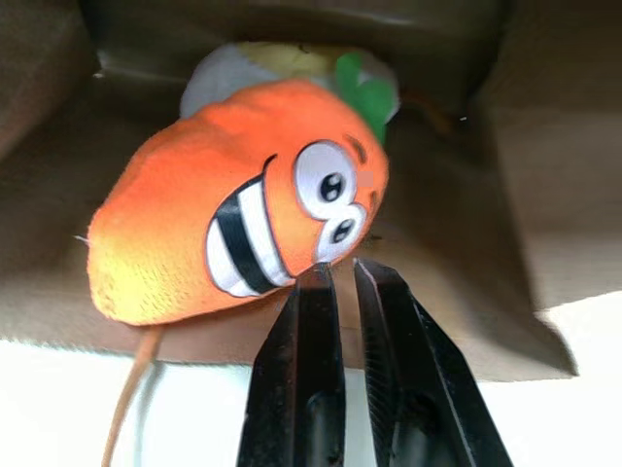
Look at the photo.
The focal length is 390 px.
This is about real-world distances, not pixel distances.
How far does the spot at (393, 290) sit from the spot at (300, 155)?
Around 5.2 cm.

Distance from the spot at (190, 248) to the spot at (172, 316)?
I'd say 2.1 cm.

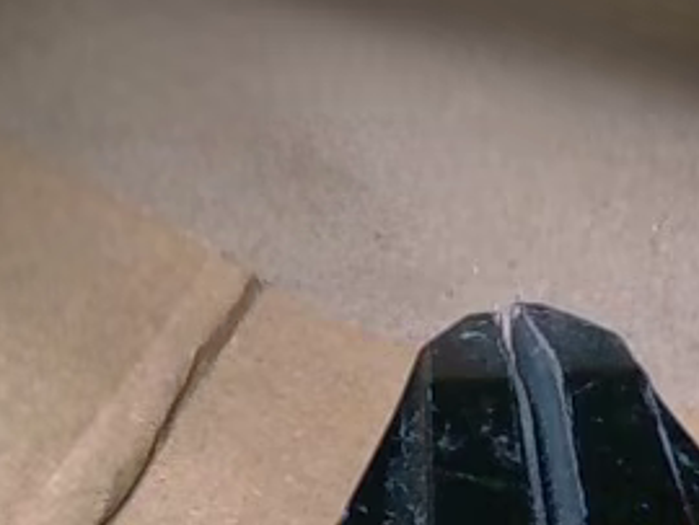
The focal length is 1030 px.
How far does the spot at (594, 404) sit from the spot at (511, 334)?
Around 1.5 cm.

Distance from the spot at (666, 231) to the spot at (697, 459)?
I'd say 9.5 cm.

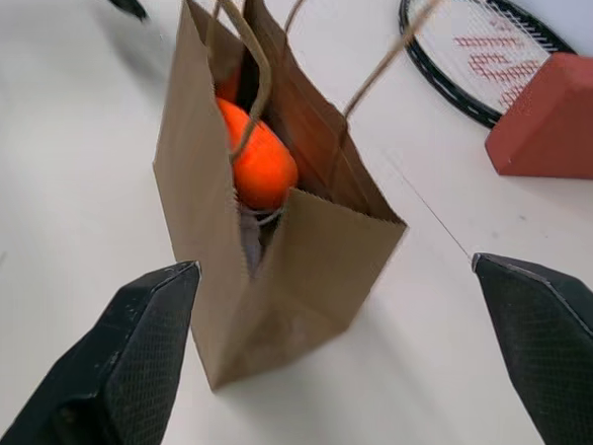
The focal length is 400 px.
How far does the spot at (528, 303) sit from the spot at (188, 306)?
Around 7.4 cm.

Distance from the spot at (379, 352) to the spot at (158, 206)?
I'd say 20.8 cm.

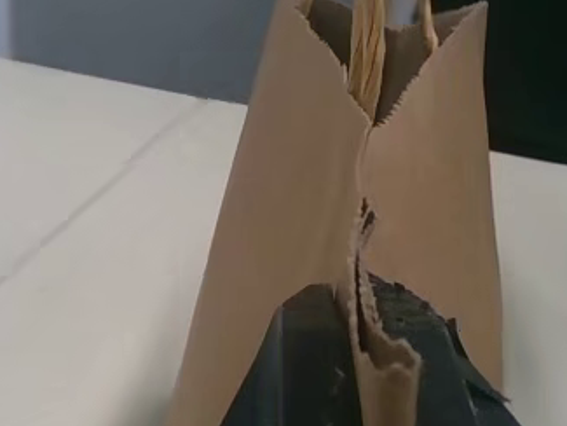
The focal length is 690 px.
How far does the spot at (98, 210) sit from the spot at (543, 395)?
Around 28.3 cm.

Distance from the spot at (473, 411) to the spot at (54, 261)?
I'd say 34.4 cm.

